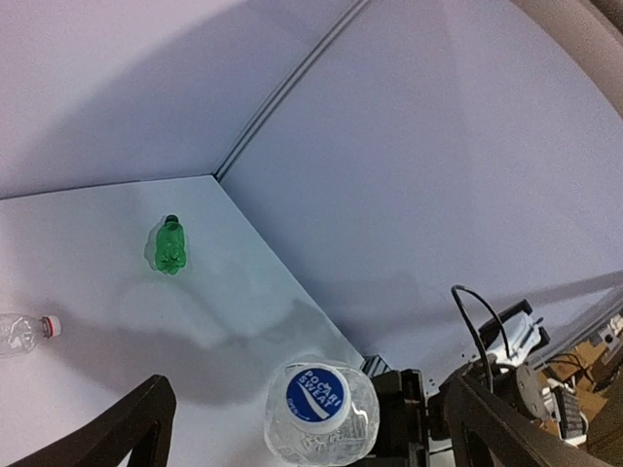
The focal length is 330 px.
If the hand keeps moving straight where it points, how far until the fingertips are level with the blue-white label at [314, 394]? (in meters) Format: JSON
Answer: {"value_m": 0.026}
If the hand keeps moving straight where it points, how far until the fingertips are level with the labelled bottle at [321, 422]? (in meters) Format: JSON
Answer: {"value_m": 0.016}
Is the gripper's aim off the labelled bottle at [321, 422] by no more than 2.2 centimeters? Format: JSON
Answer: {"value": false}
